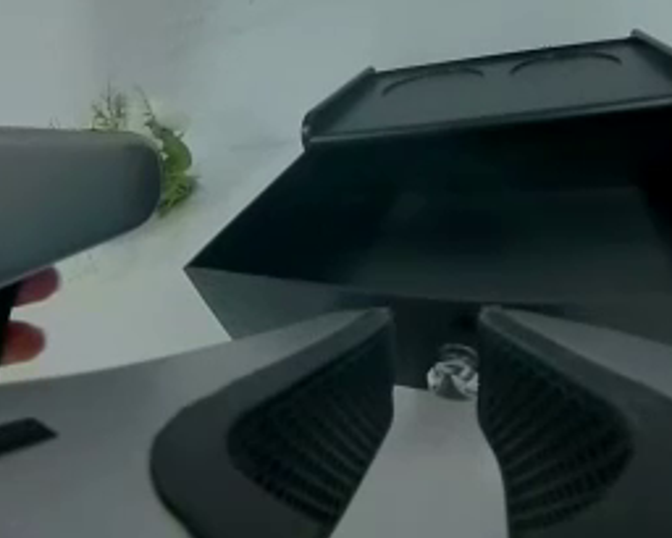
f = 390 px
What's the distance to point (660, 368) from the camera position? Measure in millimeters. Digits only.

65

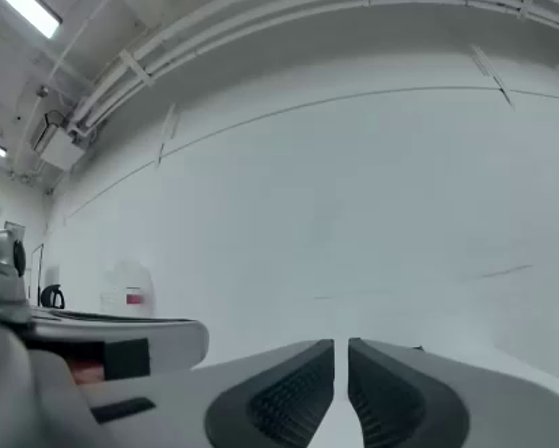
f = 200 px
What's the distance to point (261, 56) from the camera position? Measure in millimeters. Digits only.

1484

